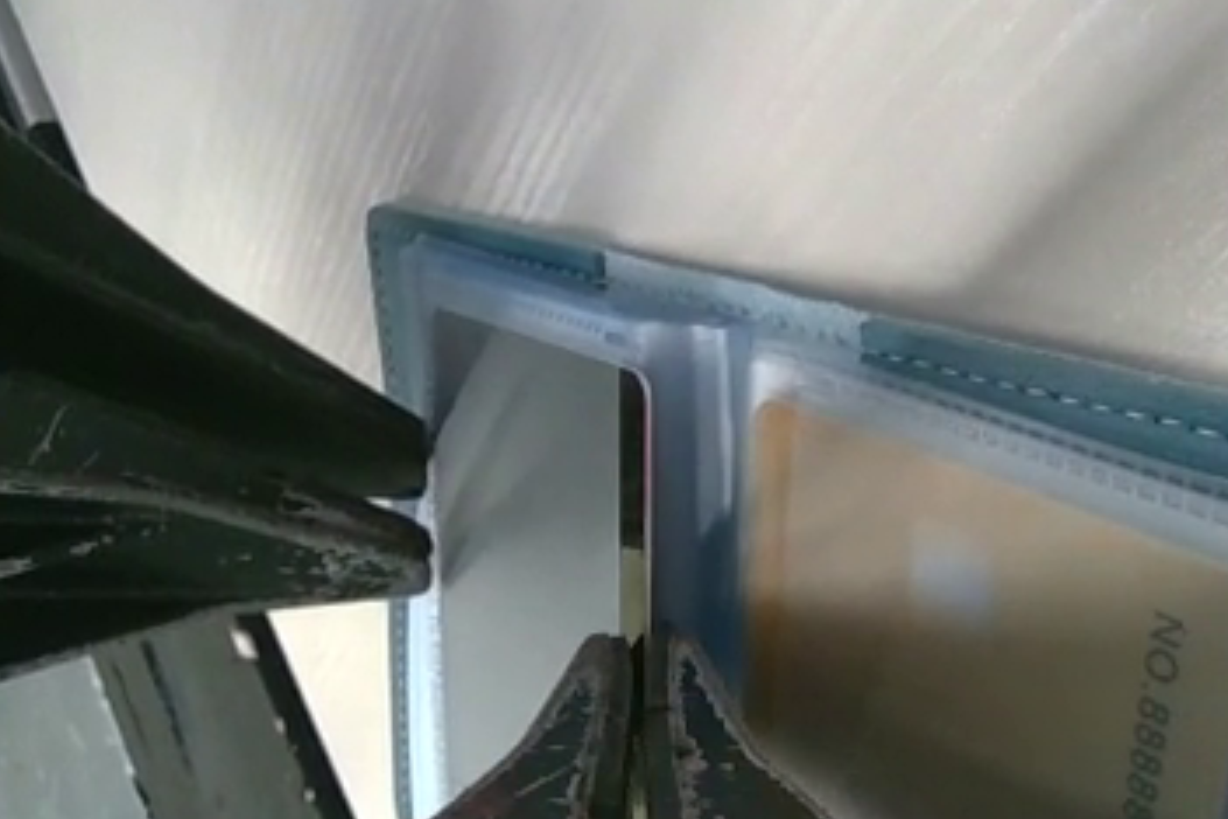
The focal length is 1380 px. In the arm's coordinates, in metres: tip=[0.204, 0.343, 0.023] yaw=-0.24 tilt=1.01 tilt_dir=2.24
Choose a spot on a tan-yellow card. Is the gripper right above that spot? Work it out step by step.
Tan-yellow card: at (995, 673)
Where the gripper would land: (728, 634)
Error right in the image ≈ 0.040 m
Error up in the image ≈ 0.012 m, after correcting for the viewing angle (in raw pixels, the point is below the landing spot)
Image right, in the arm's axes = (cos(yaw), sin(yaw)) = (cos(-0.24), sin(-0.24)) = (0.971, -0.238)
Image up, in the arm's axes = (-sin(yaw), cos(yaw)) = (0.238, 0.971)
Move = error right * image right + error up * image up = 0.040 * (0.971, -0.238) + 0.012 * (0.238, 0.971) = (0.042, 0.002) m
New position = tip + move = (0.204, 0.343) + (0.042, 0.002) = (0.246, 0.345) m
Distance to move = sqrt(0.042^2 + 0.002^2) = 0.042 m
Lined up (within 0.02 m)? 0.042 >= 0.02, so no
